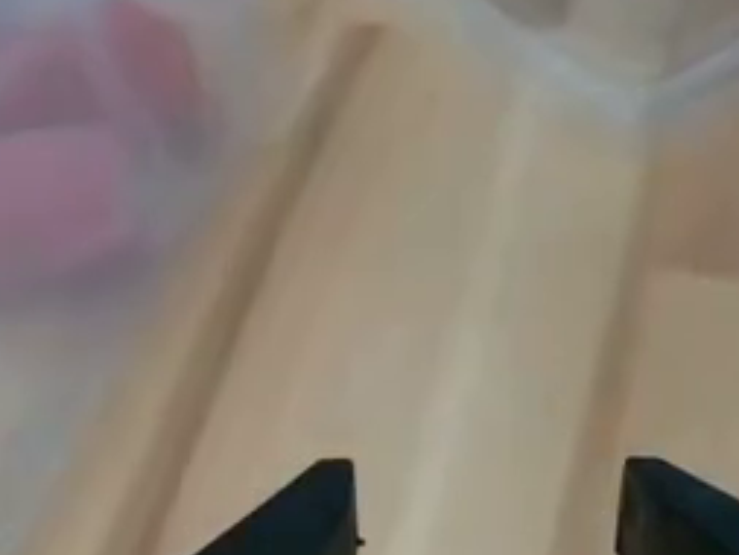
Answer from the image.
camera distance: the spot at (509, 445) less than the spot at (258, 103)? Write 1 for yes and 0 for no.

1

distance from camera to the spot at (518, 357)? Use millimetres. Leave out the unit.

283

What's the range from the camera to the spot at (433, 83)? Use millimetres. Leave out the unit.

366

